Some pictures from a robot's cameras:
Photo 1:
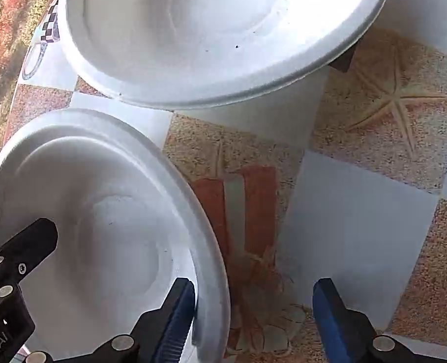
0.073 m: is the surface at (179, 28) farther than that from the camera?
Yep.
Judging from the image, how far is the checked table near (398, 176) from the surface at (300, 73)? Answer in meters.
0.063 m.
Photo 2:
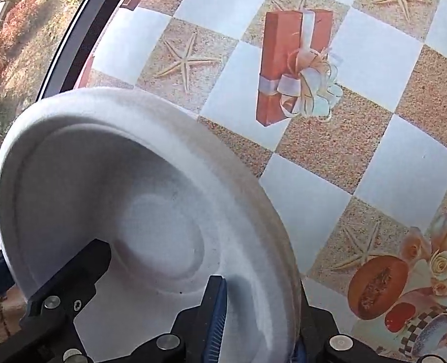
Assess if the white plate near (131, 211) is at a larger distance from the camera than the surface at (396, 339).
Nope.
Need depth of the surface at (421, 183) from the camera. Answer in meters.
0.184 m.
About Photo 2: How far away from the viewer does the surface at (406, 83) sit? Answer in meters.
0.186 m.
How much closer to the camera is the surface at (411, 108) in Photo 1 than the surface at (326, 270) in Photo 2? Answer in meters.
0.102 m.
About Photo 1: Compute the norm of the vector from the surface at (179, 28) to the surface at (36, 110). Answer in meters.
0.093 m.
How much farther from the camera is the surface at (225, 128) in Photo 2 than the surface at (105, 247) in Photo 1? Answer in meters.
0.089 m.
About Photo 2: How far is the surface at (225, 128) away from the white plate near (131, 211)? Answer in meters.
0.101 m.
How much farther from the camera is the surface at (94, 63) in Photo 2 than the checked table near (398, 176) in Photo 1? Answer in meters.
0.150 m.
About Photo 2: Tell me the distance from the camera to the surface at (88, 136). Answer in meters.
0.117 m.
